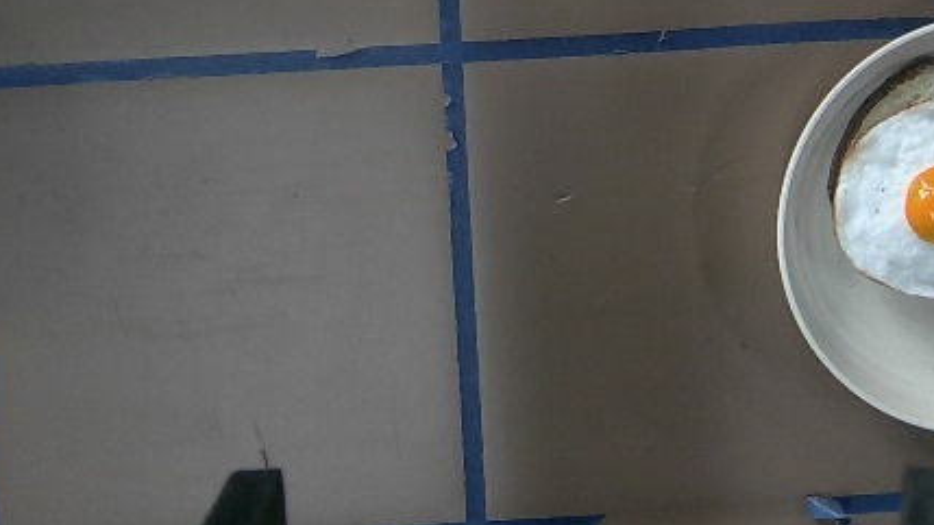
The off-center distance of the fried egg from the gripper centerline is 17.8 centimeters right.
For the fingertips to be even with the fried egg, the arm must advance 29.9 centimeters.
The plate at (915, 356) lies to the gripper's right.
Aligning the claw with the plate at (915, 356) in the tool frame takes 18.5 centimeters right and 8.9 centimeters down.
